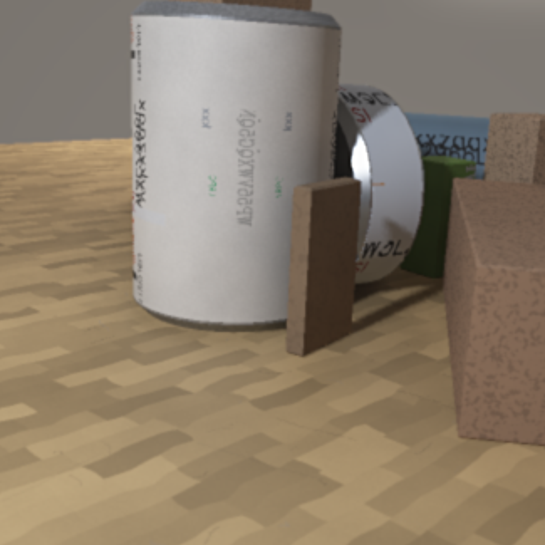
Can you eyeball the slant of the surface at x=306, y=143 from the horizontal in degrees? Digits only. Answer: 90
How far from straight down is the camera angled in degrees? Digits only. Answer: 75
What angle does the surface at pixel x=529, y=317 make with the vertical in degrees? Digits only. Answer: 0
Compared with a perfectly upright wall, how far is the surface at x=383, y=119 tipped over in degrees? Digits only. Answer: 47
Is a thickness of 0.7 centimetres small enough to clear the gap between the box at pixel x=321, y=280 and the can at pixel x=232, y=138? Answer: Yes.
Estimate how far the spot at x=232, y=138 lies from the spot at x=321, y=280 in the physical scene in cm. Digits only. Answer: 5.5
